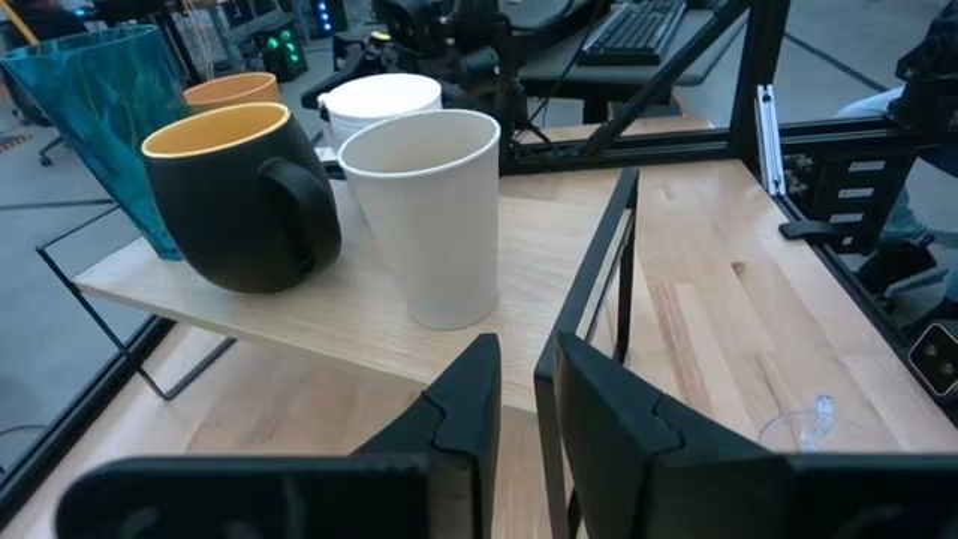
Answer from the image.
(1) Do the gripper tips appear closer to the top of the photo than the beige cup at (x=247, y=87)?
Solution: No.
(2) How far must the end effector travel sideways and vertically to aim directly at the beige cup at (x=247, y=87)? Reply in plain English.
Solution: 8.5 inches to the left and 2.6 inches up in the gripper frame.
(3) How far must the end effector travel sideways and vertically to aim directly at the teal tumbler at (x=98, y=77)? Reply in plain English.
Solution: 10.1 inches to the left and 2.7 inches up in the gripper frame.
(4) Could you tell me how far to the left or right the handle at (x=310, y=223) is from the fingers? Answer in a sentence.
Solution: It comes to 4.3 inches to the left.
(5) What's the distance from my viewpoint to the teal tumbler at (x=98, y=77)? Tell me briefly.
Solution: Estimated at 12.0 inches.
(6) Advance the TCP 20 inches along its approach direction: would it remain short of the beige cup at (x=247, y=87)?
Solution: no
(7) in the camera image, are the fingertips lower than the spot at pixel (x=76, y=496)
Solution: No.
